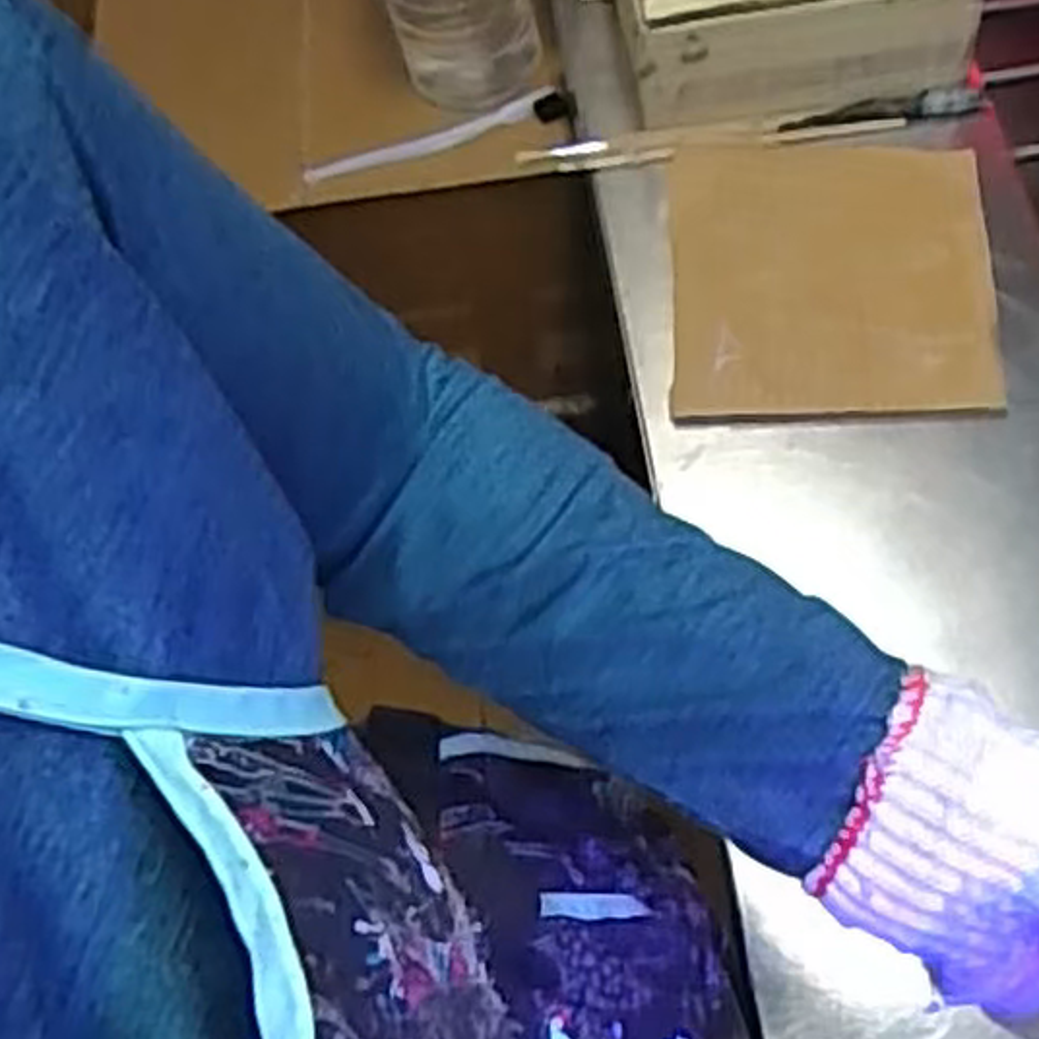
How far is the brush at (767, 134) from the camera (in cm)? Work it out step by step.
Edge pixels: (521, 166), (986, 98)
Physical size across the line of sight ~ 27.2 cm
Size in pixels = sqrt((986 - 521)**2 + (166 - 98)**2) = 470 px
Focal length ~ 1310 px
Depth = focal length * physical size / size in pixels = 1310 * 27.2 / 470 = 75.8 cm
